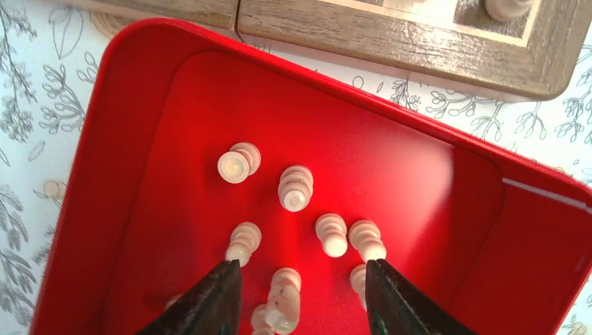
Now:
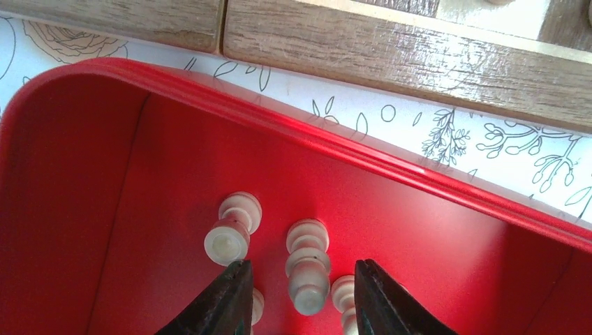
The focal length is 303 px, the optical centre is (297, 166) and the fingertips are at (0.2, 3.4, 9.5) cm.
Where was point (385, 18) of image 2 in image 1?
[347, 6]
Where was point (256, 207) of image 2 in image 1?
[257, 153]
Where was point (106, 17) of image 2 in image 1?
[158, 3]
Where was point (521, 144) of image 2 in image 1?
[459, 107]
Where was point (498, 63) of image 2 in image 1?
[428, 38]
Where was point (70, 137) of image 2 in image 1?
[133, 79]
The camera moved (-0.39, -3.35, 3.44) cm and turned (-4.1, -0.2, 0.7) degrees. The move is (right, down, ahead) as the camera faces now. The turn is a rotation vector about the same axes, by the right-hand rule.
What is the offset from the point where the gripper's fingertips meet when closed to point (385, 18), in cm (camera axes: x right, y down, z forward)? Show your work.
In image 1: (347, 6)
Lens distortion: small
Without the rotation = (347, 6) rotated by (4.1, 0.2, -0.7) degrees = (348, -24)
Parallax in y = -24 - 18 = -42 px
Pixels from centre = -24 - 166 = -190 px
Depth = (focal length · move down - pixels from centre · move ahead) / parallax = (303 · (-3.35) - (-190) · 3.44) / (-42) = (-1015.05 - (-653.6)) / (-42) = -361.45 / (-42) = 8.6 cm
Right of the camera = (x - centre x) · depth / focal length = (385 - 297) · 8.6 / 303 = 2.5 cm
Down from the camera = (y - centre y) · depth / focal length = (18 - 166) · 8.6 / 303 = -4.2 cm
Offset = (right, down, depth) - fingertips = (2.5, -4.2, 8.6) - (0.2, 3.4, 9.5) = (2.3, -7.6, -0.9) cm
Between the fingers? no
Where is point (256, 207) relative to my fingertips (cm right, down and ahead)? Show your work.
In image 1: (257, 153)
Lens distortion: small
Without the rotation = (257, 153) rotated by (4.1, 0.2, -0.7) degrees = (258, 132)
Parallax in y = 132 - 207 = -75 px
Pixels from centre = 132 - 166 = -34 px
Depth = (focal length · move down - pixels from centre · move ahead) / parallax = (303 · (-3.35) - (-34) · 3.44) / (-75) = (-1015.05 - (-116.96)) / (-75) = -898.09 / (-75) = 12.0 cm
Right of the camera = (x - centre x) · depth / focal length = (256 - 297) · 12.0 / 303 = -1.6 cm
Down from the camera = (y - centre y) · depth / focal length = (207 - 166) · 12.0 / 303 = 1.6 cm
Offset = (right, down, depth) - fingertips = (-1.6, 1.6, 12.0) - (0.2, 3.4, 9.5) = (-1.8, -1.8, 2.5) cm
Between the fingers? no
